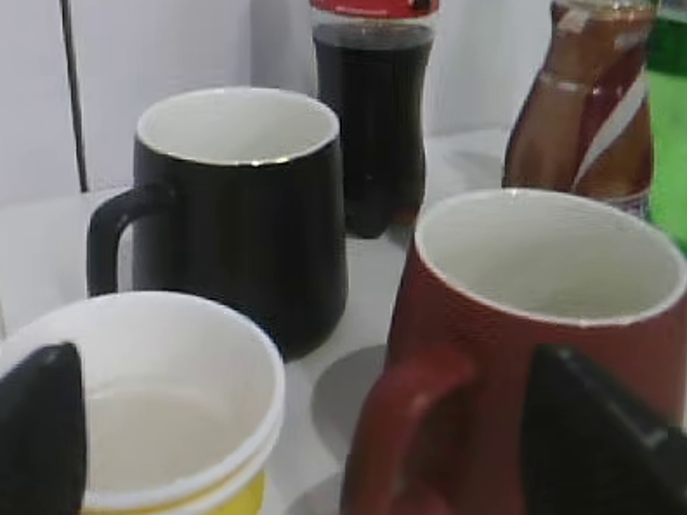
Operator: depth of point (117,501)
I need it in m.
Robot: 0.170 m
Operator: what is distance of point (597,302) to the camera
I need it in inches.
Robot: 11.2 in
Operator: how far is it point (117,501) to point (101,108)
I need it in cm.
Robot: 32.2 cm
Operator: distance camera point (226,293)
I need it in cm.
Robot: 31.8 cm
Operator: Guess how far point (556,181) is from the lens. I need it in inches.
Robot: 13.3 in
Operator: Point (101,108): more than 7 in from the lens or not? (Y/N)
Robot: Y
